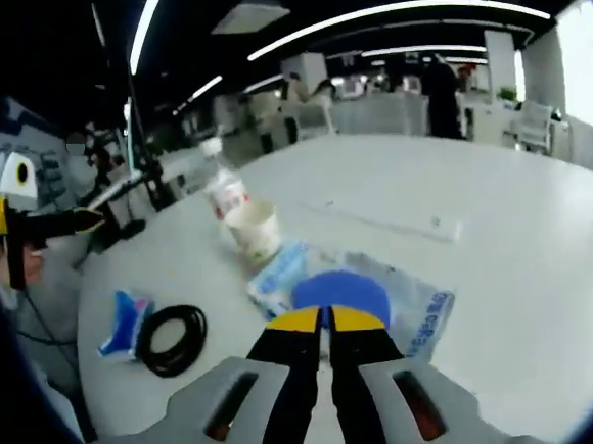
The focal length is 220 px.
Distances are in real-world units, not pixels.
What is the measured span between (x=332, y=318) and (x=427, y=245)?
0.221m

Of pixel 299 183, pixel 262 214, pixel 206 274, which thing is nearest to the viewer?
pixel 262 214

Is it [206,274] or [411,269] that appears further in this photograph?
[206,274]

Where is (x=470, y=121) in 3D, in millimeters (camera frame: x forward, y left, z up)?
(1828, -2125, 1226)

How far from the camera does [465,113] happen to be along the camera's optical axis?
1.826 metres

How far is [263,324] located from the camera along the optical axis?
8.64 inches

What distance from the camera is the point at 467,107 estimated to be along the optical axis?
1.773 meters

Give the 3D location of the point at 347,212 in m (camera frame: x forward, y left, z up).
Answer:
(0.369, -0.087, 0.016)

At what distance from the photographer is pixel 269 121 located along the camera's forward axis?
14.383 feet

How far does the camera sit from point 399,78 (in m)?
2.131

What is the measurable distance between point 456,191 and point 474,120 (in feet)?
8.660

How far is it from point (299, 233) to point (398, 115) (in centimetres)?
79.7

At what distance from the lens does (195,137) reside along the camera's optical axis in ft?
13.573

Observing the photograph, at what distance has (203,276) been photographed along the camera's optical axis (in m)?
0.311

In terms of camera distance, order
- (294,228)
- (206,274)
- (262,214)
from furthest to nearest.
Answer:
(294,228) → (206,274) → (262,214)

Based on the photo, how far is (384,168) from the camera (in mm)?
496

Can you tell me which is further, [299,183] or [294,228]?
[299,183]

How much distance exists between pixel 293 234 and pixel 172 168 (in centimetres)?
198.0

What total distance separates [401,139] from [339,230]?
599mm

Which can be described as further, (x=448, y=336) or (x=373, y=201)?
(x=373, y=201)

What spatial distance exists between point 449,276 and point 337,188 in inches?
12.03

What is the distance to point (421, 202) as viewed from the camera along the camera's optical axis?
0.335m

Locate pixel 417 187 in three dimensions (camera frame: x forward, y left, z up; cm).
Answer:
(38.3, -24.1, 6.8)
